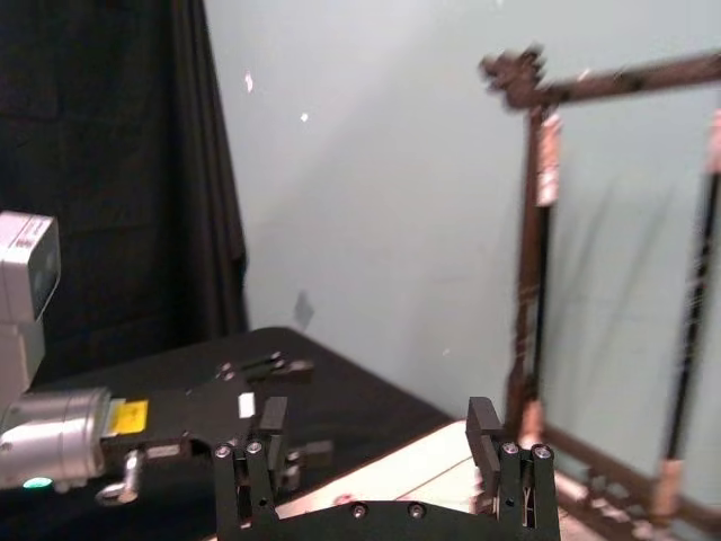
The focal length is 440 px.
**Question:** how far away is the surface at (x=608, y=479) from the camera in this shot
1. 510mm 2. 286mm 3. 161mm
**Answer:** 2

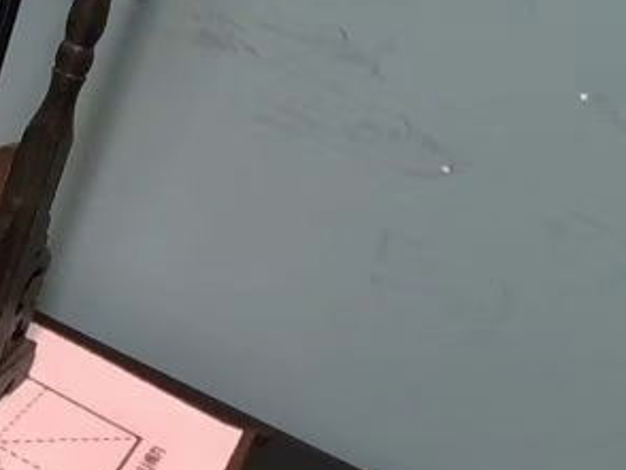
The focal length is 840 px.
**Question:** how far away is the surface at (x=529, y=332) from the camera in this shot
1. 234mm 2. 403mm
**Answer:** 2

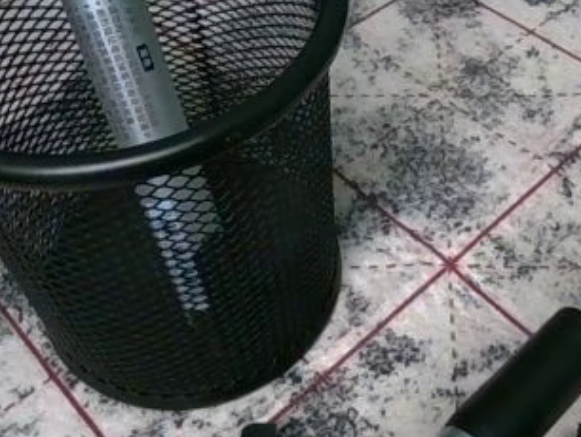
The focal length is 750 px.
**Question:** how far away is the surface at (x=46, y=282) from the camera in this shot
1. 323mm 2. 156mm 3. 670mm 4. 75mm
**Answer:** 2

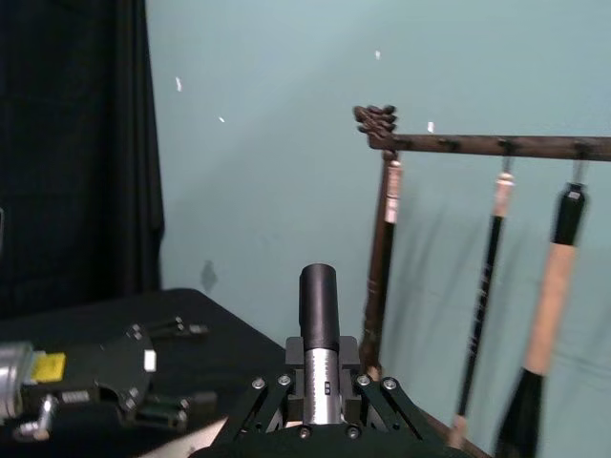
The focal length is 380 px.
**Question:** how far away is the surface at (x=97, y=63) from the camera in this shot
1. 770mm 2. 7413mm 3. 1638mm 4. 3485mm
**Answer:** 1

